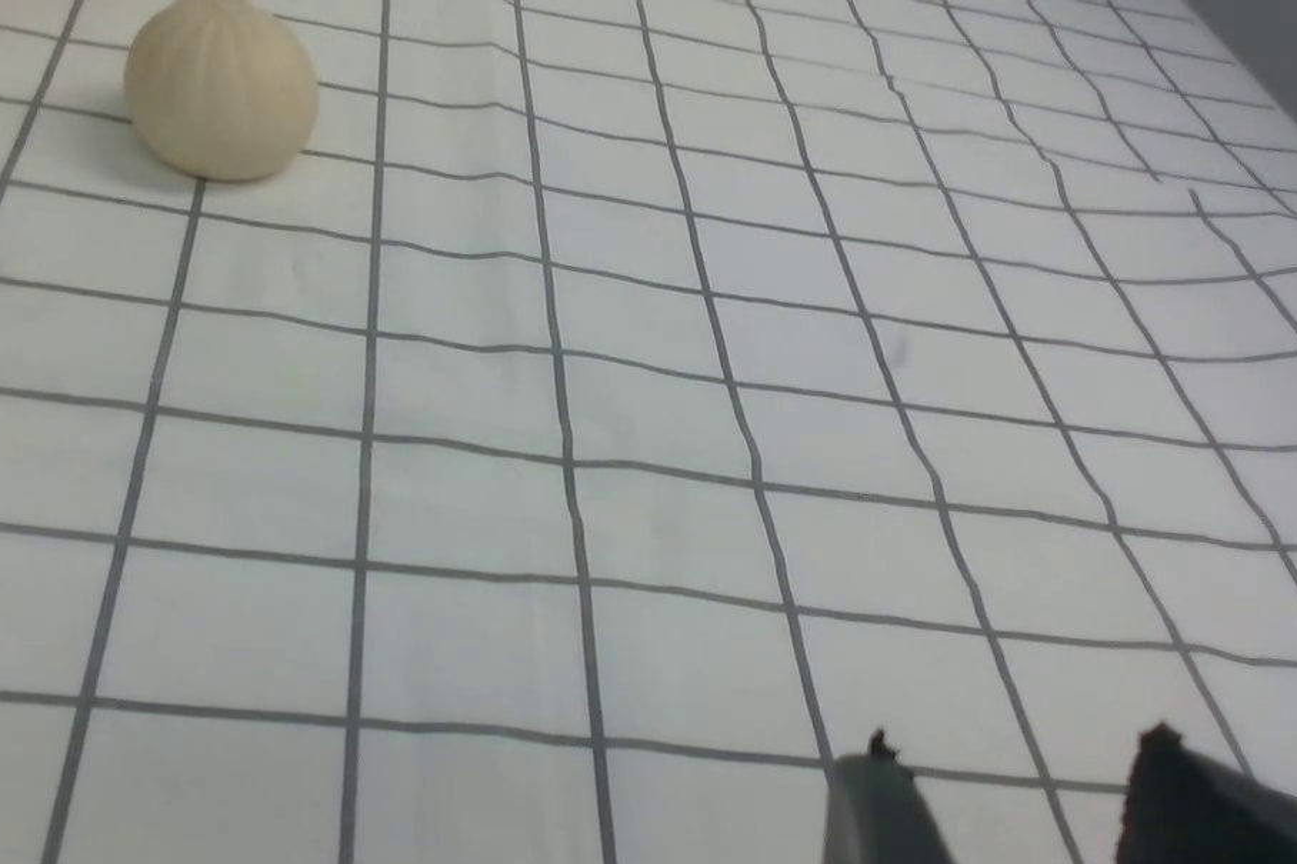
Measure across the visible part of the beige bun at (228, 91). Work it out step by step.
Real size ≈ 5.1 cm
Opposite edges: (124, 91), (317, 91)
Size in the image = 317 - 124 = 193 px
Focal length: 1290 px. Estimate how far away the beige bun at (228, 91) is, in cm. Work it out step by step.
Distance = focal length · real size / size in the image = 1290 · 5.1 / 193 = 34.1 cm
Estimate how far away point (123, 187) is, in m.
0.35
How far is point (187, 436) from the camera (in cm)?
28.9
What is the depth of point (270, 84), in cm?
34.3
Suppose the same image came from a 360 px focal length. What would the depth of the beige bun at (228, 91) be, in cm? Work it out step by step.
Distance = focal length · real size / size in the image = 360 · 5.1 / 193 = 9.5 cm
